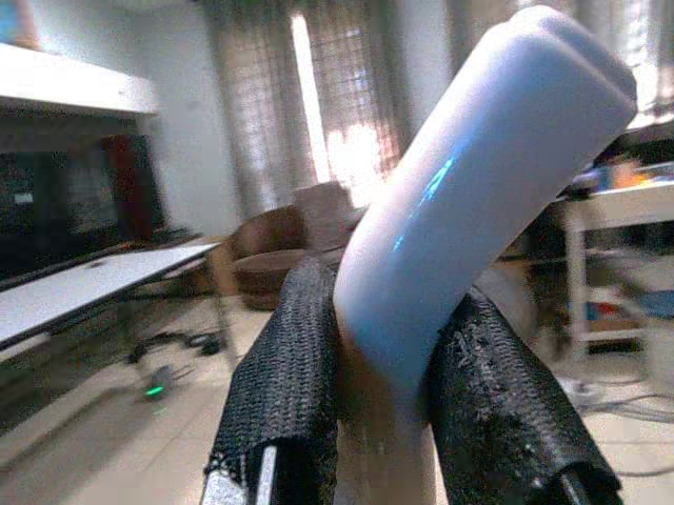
<question>Who is nearer to the camera, the surface at 355,456 or the surface at 37,322?
(A) the surface at 355,456
(B) the surface at 37,322</question>
<answer>(A)</answer>
<question>What's the depth of the surface at 451,269 in this frame?
(A) 70 mm
(B) 43 mm</question>
<answer>(A)</answer>
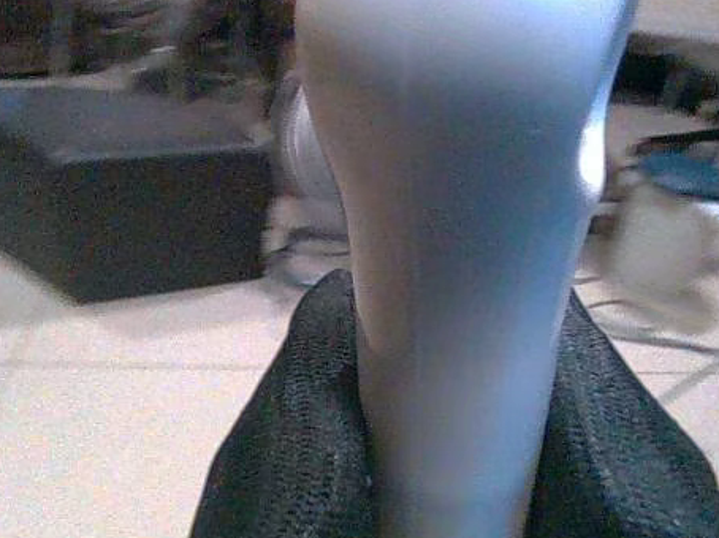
<question>Who is nearer to the camera, the surface at 95,154 or the surface at 561,397?
(A) the surface at 95,154
(B) the surface at 561,397</question>
<answer>(B)</answer>
<question>What's the depth of the surface at 681,448 in this frame?
(A) 67 mm
(B) 203 mm
(C) 116 mm
(D) 355 mm</question>
<answer>(A)</answer>
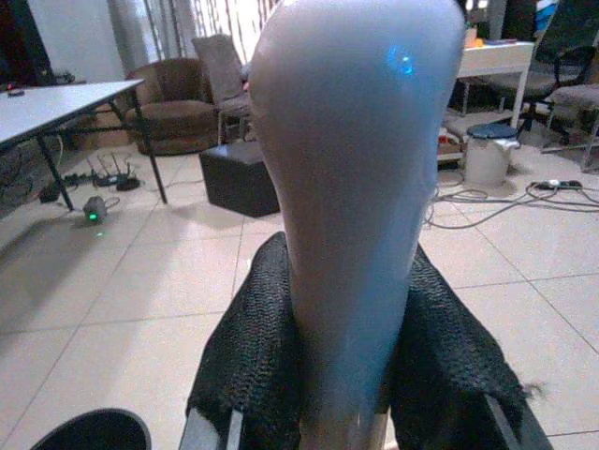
<question>What's the depth of the surface at 389,382 in this frame?
(A) 70 mm
(B) 41 mm</question>
<answer>(A)</answer>
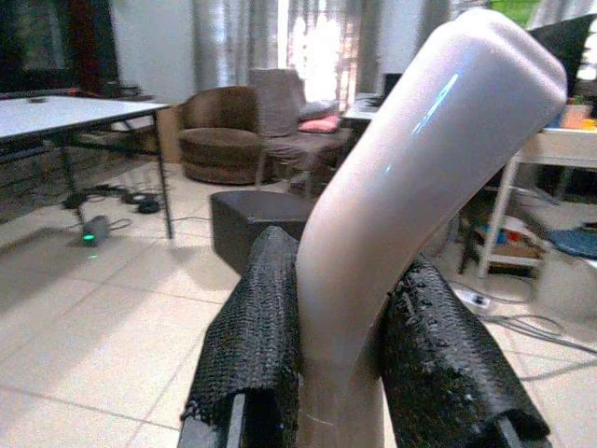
<question>What's the depth of the surface at 488,35 in this frame?
(A) 63 mm
(B) 129 mm</question>
<answer>(A)</answer>
